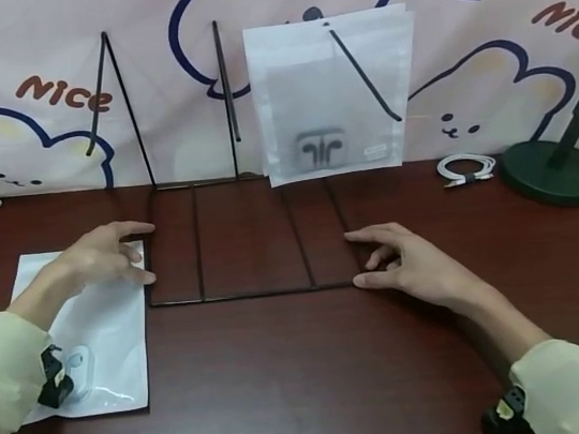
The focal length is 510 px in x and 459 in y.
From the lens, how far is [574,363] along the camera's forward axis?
44.7 centimetres

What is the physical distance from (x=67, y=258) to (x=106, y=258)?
1.82 inches

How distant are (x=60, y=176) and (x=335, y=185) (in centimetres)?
38.3

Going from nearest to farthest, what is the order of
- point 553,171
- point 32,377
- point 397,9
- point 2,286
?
point 32,377 → point 397,9 → point 2,286 → point 553,171

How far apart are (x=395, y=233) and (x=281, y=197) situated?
0.576 ft

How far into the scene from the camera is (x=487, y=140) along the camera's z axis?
763mm

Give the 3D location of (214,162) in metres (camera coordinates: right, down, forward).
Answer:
(-0.105, -0.085, 0.706)

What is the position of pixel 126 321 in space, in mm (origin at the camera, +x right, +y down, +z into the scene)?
(-181, 129, 563)

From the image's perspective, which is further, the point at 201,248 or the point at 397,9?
the point at 201,248

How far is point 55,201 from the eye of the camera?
70.6 centimetres

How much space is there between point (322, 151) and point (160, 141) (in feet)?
0.698

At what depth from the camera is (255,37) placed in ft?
1.659

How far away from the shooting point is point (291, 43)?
509 millimetres

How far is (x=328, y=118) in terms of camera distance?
592 millimetres

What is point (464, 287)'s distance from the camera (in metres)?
0.530

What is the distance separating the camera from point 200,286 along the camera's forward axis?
60.6 cm

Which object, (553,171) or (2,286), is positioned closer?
(2,286)

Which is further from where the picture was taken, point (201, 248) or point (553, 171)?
point (553, 171)

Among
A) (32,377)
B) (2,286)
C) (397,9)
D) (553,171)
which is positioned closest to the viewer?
(32,377)

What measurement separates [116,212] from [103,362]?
0.249 meters

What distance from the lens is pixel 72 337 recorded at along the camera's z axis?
1.792 ft

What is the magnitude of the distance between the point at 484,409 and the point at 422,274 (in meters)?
0.139

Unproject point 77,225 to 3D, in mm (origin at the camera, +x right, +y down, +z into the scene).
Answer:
(-291, 14, 676)
